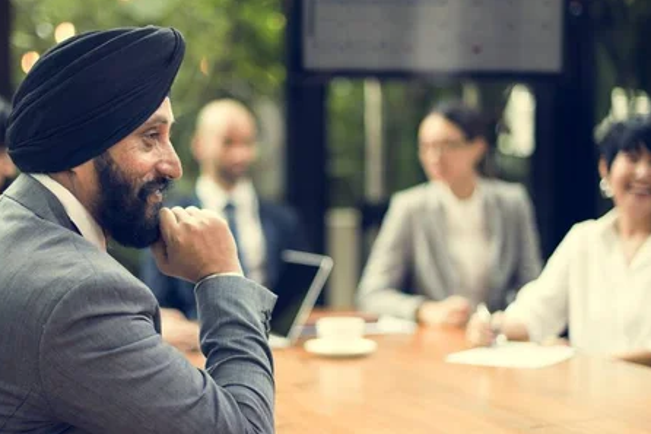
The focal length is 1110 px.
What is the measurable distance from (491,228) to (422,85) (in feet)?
3.29

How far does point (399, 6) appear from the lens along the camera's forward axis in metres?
4.31

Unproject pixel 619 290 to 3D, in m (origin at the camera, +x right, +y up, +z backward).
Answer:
(0.85, -0.21, -3.23)

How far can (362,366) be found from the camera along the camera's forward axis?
2842mm

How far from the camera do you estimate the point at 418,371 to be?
273 cm

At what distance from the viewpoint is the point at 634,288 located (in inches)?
126

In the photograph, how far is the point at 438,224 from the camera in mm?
4227

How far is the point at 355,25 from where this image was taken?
4.30 m

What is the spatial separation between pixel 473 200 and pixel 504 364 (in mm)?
1582

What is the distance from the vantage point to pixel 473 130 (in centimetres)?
429

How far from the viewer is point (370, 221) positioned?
495 cm

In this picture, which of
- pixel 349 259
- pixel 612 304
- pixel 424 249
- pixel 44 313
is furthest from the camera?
pixel 349 259

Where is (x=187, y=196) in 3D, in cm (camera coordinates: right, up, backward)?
(-55, 8, -440)

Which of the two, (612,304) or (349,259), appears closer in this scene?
(612,304)

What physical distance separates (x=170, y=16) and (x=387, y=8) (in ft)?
3.68

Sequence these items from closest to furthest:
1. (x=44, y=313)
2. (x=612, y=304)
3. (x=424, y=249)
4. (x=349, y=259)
(x=44, y=313), (x=612, y=304), (x=424, y=249), (x=349, y=259)

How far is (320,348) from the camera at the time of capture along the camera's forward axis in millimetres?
2995

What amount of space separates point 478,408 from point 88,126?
106 cm

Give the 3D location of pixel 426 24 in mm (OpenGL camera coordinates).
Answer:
(395, 751, -4328)

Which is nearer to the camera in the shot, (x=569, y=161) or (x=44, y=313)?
(x=44, y=313)

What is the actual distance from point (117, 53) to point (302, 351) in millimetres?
1527

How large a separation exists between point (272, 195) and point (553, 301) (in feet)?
7.25

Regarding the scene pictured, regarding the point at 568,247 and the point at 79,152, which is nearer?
the point at 79,152
